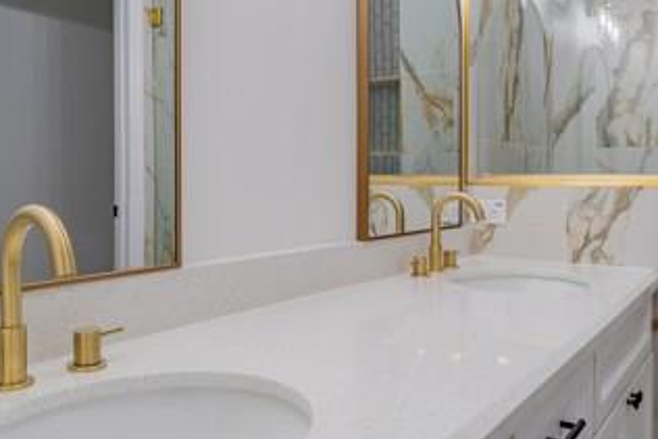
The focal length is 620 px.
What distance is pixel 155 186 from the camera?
95cm

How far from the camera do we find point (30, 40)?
0.80 meters

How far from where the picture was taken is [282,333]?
0.97m

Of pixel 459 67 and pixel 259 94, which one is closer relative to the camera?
pixel 259 94

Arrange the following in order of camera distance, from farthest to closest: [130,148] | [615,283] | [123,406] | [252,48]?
1. [615,283]
2. [252,48]
3. [130,148]
4. [123,406]

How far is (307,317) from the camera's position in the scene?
1.09 m

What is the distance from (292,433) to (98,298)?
0.36 meters

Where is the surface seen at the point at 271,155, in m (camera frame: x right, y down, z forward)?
(-0.12, -0.13, 1.21)

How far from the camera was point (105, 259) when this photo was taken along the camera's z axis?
0.89 meters

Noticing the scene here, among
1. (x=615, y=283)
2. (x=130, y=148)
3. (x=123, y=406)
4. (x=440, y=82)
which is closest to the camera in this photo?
(x=123, y=406)

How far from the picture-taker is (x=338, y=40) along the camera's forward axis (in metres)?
1.39

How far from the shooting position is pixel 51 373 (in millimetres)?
761

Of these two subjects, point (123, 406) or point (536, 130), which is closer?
point (123, 406)

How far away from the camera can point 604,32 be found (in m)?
2.06

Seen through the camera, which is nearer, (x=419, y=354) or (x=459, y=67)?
(x=419, y=354)

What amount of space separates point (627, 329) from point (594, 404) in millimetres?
340

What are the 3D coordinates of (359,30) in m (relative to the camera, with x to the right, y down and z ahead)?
(0.07, -0.45, 1.45)

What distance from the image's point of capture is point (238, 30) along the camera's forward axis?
1113 millimetres

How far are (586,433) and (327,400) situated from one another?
611 mm

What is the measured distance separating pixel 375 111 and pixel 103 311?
0.86 metres

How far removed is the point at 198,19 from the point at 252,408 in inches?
25.4

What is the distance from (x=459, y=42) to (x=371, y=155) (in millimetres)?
689

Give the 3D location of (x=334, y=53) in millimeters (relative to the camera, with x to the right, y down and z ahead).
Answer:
(9, -377, 1376)
